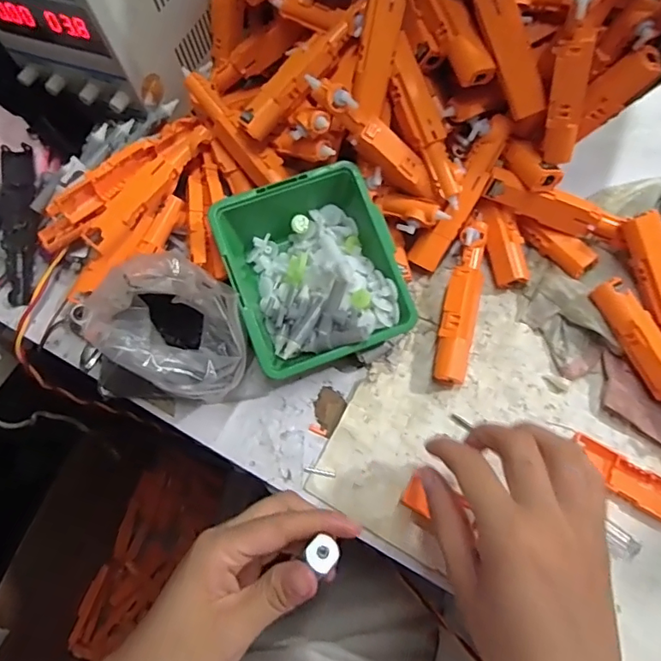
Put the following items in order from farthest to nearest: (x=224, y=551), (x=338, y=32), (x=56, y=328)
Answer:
1. (x=56, y=328)
2. (x=338, y=32)
3. (x=224, y=551)

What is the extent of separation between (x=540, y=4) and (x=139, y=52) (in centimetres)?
27.3

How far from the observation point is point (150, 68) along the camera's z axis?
0.348 metres

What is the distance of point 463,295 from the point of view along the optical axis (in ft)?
1.181

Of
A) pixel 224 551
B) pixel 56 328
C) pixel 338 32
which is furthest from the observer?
pixel 56 328

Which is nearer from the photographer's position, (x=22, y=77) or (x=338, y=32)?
(x=338, y=32)

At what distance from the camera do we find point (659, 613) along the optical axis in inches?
13.04

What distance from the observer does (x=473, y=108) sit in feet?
1.128

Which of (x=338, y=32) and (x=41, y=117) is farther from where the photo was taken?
(x=41, y=117)

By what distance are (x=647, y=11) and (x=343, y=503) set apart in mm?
346

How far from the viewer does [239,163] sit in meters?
0.368

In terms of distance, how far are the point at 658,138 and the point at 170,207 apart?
406 mm

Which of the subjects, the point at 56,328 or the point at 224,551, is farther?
the point at 56,328

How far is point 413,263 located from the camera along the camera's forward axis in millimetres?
382

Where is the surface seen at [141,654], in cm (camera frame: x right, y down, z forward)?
(-9.4, 15.7, 27.0)

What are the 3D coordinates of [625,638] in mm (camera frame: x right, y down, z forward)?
(172, 177, 331)

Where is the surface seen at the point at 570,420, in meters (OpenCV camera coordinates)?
(0.162, 0.059, 0.362)

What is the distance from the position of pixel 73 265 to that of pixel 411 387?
0.269 metres

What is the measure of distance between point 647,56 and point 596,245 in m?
0.133

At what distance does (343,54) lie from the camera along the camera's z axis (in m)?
0.335

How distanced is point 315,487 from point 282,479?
0.072ft

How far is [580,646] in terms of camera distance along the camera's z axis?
233 mm

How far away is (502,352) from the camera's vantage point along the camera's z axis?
1.234 ft
